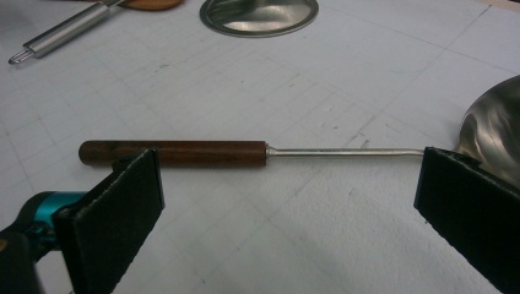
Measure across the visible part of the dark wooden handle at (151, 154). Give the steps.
Real size ~ 12.2 cm
Edges: (79, 154), (265, 154)
Size in pixels = 265 - 79 = 186 px
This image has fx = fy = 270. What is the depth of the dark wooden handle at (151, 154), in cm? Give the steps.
Distance from the camera = focal length * real size / size in pixels = 270 * 12.2 / 186 = 17.7 cm
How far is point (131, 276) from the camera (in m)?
0.138
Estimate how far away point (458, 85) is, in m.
0.225
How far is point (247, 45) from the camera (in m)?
0.278
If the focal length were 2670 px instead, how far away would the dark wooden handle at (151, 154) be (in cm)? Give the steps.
Distance from the camera = focal length * real size / size in pixels = 2670 * 12.2 / 186 = 175.1 cm
